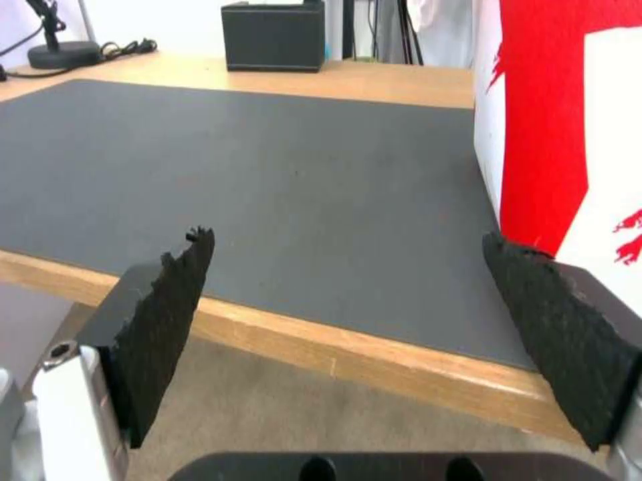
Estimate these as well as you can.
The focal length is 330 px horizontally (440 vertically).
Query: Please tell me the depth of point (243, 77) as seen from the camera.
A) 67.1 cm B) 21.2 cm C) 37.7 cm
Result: A) 67.1 cm
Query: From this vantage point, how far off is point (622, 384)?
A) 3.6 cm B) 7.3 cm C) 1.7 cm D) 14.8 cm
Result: B) 7.3 cm
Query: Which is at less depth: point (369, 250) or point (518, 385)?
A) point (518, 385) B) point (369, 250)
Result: A) point (518, 385)
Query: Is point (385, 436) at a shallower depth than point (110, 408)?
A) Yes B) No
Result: B) No
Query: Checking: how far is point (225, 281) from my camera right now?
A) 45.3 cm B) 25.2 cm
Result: B) 25.2 cm
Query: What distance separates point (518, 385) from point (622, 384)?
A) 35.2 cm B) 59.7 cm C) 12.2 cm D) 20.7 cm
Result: C) 12.2 cm
